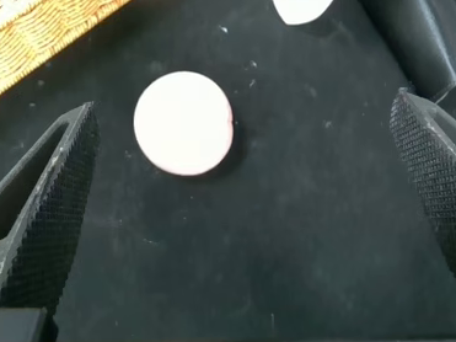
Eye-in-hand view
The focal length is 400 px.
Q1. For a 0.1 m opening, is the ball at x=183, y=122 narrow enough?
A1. Yes.

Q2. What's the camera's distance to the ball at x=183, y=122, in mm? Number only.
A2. 256

